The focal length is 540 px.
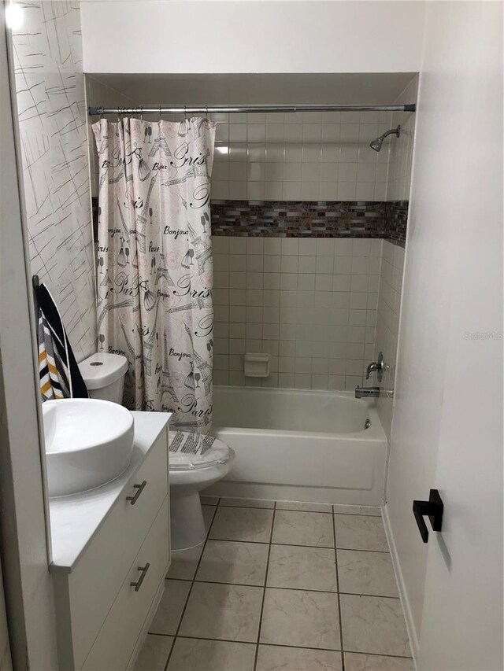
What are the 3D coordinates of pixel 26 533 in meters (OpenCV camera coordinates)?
(-0.44, 0.39, 1.07)

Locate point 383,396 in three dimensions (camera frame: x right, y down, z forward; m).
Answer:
(0.74, 0.34, 3.04)

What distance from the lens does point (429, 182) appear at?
2.09 meters

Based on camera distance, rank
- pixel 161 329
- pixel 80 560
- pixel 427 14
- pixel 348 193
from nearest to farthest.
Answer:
pixel 80 560 < pixel 427 14 < pixel 161 329 < pixel 348 193

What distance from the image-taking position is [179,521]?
2.58 m

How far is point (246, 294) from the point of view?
141 inches

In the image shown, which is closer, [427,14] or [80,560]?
[80,560]

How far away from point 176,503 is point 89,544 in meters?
1.21

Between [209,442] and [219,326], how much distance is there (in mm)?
1157

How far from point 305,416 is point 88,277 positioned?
1730mm

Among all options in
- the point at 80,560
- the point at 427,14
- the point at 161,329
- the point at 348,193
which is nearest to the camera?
the point at 80,560

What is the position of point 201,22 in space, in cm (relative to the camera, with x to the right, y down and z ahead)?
(-23, -140, 242)

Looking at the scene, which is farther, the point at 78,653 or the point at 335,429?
the point at 335,429

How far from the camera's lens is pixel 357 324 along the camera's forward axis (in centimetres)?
354

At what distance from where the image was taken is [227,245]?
11.5 feet

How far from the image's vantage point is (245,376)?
3.68m

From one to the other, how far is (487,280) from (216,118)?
2.78 m

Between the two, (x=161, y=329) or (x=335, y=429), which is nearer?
(x=161, y=329)

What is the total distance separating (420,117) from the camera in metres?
2.34

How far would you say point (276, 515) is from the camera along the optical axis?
9.43ft

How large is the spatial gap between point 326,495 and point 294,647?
1030mm

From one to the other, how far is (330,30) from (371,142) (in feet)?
2.68

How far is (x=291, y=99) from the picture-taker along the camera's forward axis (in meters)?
3.04
